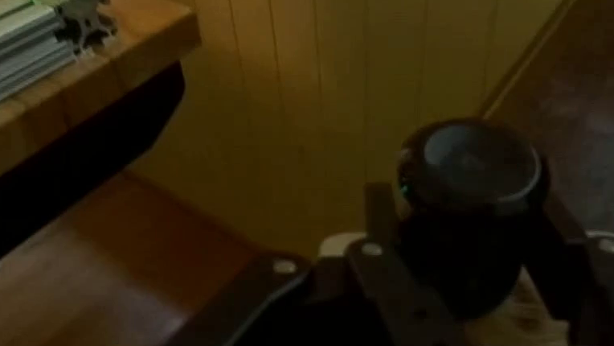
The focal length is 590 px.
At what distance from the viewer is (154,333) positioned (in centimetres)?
120.3

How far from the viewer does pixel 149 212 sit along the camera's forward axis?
144.0cm

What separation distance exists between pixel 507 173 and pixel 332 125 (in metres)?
0.757

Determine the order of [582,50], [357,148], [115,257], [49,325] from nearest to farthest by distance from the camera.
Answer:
[582,50] < [357,148] < [49,325] < [115,257]

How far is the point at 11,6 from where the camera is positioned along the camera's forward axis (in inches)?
14.09

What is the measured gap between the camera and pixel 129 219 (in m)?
1.430

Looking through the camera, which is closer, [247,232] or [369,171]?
[369,171]

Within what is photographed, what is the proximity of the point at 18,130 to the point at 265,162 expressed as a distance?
0.740 m

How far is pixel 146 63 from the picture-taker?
40.3 cm

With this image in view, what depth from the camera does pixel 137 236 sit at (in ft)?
4.566

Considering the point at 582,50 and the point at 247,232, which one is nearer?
the point at 582,50

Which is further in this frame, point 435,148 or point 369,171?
point 369,171

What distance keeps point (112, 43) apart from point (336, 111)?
0.509 metres

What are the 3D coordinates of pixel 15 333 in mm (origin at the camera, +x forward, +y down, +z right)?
(1232, 316, -573)

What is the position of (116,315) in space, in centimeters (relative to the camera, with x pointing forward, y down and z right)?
(124.3, 28.6, -38.4)

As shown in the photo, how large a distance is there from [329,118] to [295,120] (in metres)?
0.080

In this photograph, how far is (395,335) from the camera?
92mm

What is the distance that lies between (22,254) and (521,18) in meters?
1.216

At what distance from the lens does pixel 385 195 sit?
0.506 feet

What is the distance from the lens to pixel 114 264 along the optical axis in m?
1.341

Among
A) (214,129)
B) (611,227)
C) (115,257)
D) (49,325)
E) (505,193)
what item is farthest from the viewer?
(115,257)

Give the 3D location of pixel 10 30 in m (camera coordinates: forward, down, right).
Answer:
(0.340, -0.079, -0.164)

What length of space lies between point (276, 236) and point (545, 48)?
96.8 cm
